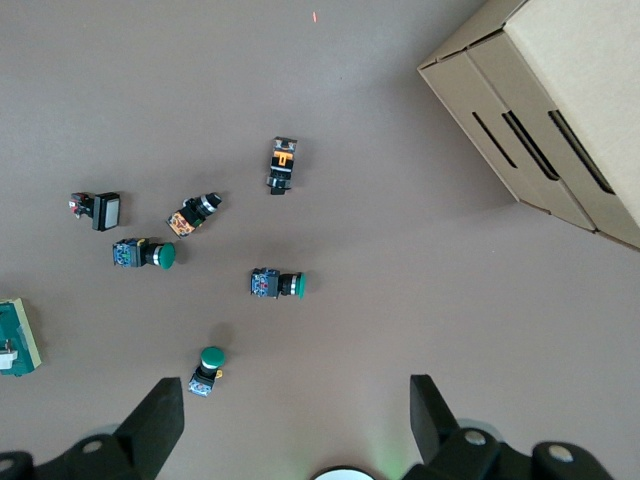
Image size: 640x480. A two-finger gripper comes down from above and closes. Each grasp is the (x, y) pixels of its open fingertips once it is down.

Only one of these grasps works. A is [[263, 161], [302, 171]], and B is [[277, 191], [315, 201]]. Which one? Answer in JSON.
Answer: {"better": "A", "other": "finger_hits_object"}

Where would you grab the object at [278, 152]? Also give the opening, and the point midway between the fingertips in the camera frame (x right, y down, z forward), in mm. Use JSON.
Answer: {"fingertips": [[265, 164], [300, 170]], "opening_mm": 48, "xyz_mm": [-54, -103, 535]}

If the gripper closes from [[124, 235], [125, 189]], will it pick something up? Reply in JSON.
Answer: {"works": false, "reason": "misses"}

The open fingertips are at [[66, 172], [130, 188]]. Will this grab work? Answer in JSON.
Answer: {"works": false, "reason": "misses"}

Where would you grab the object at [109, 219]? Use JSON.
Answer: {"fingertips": [[99, 236], [100, 178]]}

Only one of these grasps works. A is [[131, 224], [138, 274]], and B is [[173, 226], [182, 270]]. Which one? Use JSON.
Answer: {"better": "A", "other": "slips"}

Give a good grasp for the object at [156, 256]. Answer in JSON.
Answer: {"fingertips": [[145, 232], [147, 267]]}

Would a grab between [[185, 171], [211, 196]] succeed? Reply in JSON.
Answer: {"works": false, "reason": "finger_hits_object"}

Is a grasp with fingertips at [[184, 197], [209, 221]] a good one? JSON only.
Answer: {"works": true}

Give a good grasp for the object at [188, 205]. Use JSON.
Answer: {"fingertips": [[182, 195], [211, 224]]}

